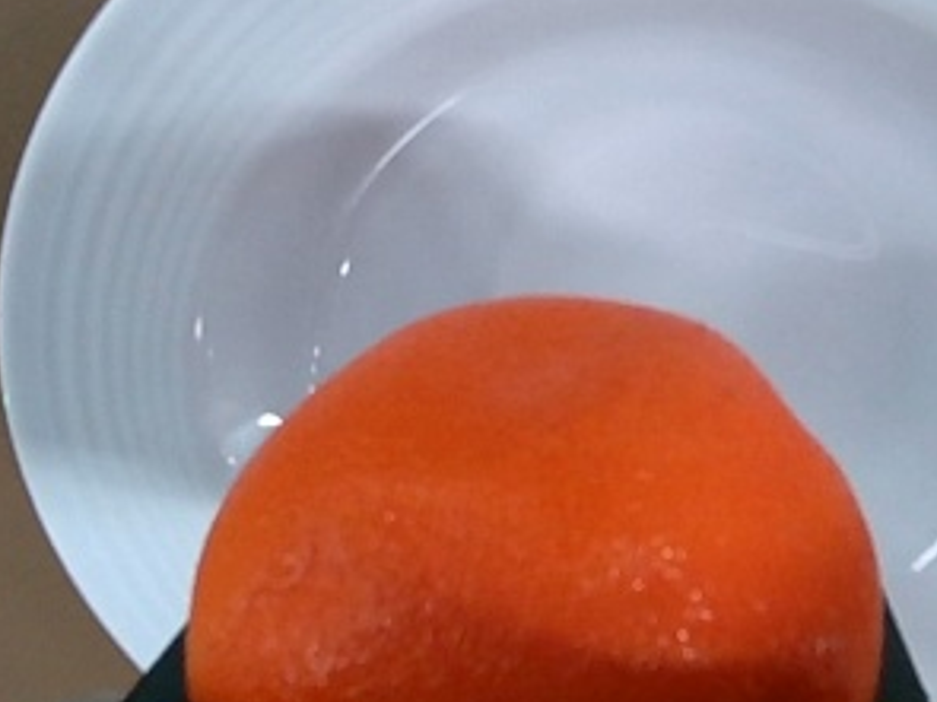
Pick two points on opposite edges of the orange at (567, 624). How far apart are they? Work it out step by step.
Actual size: about 6.6 cm
Edge pixels: (192, 624), (881, 624)
Apparent size = 881 - 192 = 689 px
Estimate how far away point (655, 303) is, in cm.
21.9
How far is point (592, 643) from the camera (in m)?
0.105
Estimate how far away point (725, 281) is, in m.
0.217
